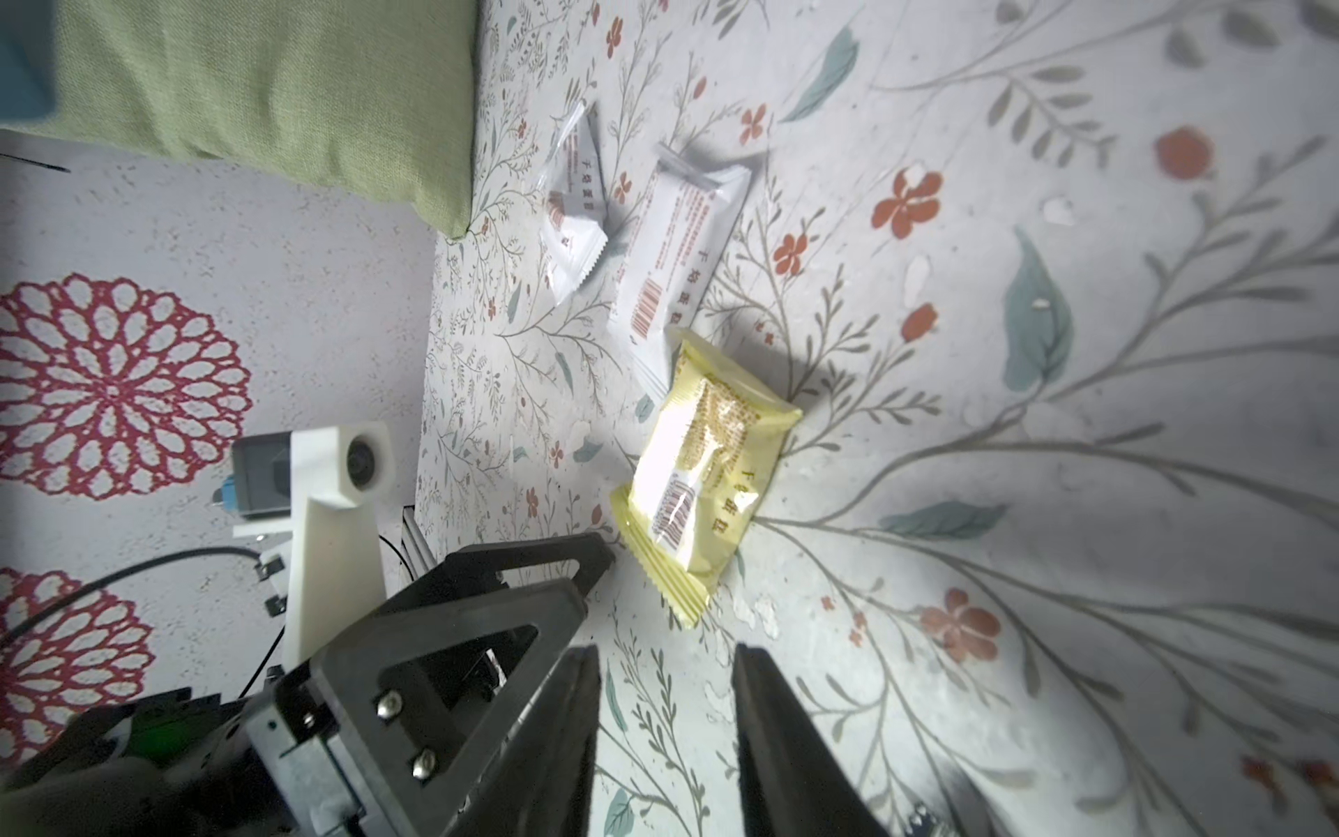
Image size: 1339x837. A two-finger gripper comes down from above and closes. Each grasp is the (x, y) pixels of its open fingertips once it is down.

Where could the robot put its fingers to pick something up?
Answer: [[667, 428], [762, 552]]

